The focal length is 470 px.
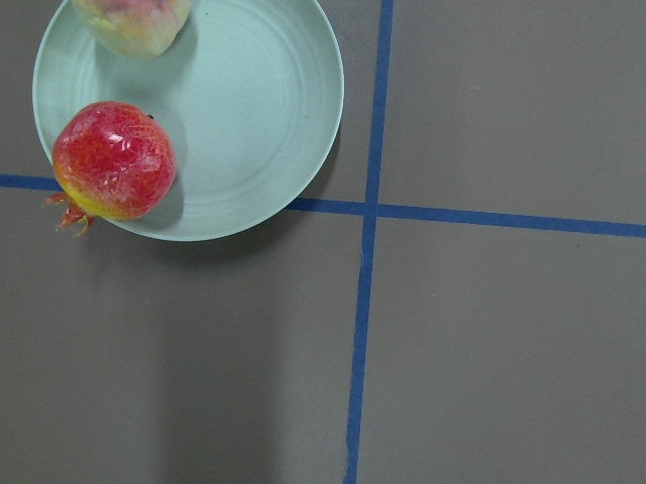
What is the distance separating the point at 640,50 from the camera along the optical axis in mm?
382

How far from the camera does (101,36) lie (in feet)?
1.051

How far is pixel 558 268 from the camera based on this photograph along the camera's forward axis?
1.222 feet

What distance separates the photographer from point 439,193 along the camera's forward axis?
374 mm

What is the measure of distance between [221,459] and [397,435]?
0.138 meters

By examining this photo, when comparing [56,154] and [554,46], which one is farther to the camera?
[554,46]

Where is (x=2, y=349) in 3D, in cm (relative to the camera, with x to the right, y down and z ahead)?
(-25.2, 8.6, 36.4)

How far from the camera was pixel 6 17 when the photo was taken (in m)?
0.377

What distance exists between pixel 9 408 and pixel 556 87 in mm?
506

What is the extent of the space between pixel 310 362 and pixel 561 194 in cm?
24.3

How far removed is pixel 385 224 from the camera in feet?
1.223

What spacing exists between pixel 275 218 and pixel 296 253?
33 millimetres

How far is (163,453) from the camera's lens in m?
0.362

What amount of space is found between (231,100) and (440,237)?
199 millimetres

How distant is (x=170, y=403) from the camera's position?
36.4cm

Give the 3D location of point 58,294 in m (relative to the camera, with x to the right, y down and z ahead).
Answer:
(-0.209, 0.043, 0.367)

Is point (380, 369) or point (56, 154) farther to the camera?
point (380, 369)

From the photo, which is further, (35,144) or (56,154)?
(35,144)

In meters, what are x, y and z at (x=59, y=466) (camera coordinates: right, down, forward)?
(-0.205, 0.176, 0.360)

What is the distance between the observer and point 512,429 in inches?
14.41

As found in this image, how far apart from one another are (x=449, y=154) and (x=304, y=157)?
118 millimetres
